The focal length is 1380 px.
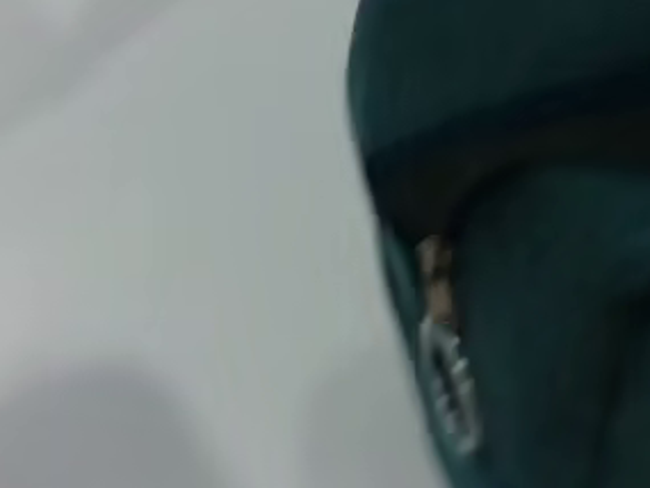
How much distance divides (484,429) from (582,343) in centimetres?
4.3

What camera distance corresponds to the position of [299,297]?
43.8cm

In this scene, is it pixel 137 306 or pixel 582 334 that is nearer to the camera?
pixel 582 334

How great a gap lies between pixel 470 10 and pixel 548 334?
68 mm

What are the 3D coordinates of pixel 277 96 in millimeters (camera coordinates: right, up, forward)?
(-17, 53, 505)

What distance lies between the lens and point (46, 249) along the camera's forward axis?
48.1cm

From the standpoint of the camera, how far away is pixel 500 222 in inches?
9.92

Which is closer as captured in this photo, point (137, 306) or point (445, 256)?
point (445, 256)

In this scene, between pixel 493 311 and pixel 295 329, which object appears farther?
pixel 295 329

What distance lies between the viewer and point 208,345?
43.5 cm

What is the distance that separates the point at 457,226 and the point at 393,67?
3.3 centimetres

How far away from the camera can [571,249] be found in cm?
23.3

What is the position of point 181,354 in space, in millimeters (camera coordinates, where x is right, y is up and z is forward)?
(-45, -35, 435)

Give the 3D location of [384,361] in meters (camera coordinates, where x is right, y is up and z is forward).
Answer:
(0.018, -0.036, 0.415)

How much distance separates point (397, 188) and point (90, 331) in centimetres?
21.3

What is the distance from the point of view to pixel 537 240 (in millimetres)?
242

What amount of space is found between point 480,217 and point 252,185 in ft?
0.744

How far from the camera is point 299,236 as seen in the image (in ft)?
1.494

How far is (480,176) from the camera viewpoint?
256 mm

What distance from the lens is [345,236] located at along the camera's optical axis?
1.485ft

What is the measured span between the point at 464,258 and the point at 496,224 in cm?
1.2
